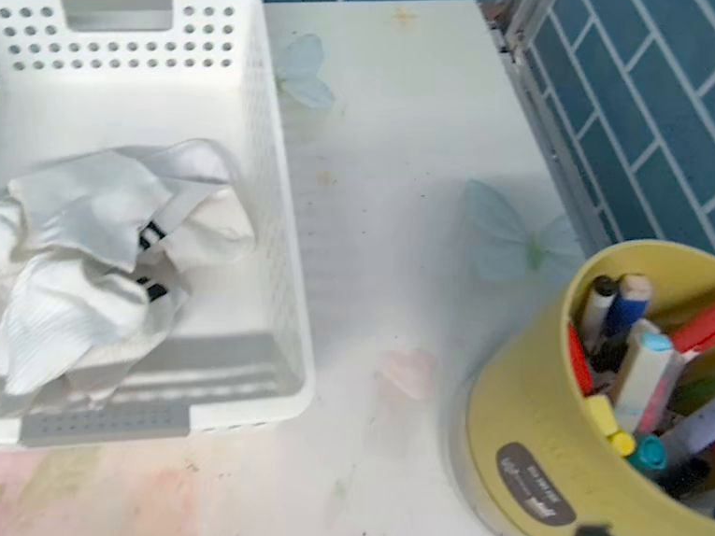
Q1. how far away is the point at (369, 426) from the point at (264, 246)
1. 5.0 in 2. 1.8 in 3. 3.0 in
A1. 1

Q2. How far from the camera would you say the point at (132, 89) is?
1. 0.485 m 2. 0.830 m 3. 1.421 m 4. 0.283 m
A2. 1

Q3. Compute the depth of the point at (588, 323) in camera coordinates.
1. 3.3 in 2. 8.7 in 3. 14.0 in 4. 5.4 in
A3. 3

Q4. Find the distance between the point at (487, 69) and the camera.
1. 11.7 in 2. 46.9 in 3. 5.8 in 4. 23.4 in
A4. 4

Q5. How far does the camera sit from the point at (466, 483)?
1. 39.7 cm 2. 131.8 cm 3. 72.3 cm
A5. 1

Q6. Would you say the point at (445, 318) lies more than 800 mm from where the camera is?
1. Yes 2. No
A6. 2

